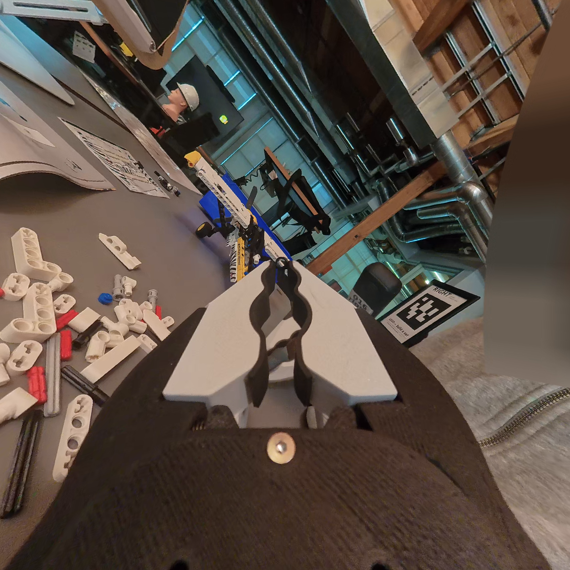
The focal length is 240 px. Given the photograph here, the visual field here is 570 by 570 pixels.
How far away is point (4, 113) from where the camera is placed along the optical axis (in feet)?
0.62

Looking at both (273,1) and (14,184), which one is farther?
(273,1)

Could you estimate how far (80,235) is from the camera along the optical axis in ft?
0.59

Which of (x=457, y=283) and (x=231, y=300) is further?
(x=457, y=283)

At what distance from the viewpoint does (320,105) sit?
13.884 feet

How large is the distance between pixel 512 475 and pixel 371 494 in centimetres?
18.3

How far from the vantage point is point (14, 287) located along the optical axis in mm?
114

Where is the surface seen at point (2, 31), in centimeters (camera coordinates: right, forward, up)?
(-35.7, 30.2, 32.0)

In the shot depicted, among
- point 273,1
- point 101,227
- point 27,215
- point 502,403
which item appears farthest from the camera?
point 273,1

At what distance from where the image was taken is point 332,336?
82mm

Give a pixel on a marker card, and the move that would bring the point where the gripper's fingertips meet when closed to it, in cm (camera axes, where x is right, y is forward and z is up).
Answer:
[428, 311], offset (53.1, 73.0, -11.3)

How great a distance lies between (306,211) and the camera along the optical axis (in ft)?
6.27

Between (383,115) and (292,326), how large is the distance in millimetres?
4352

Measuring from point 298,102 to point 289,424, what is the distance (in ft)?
19.06

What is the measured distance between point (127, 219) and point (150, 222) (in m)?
0.05

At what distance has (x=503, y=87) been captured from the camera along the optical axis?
2.37 meters

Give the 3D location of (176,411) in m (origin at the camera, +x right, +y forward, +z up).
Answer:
(-0.027, 0.061, -0.032)

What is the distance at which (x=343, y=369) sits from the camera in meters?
0.07
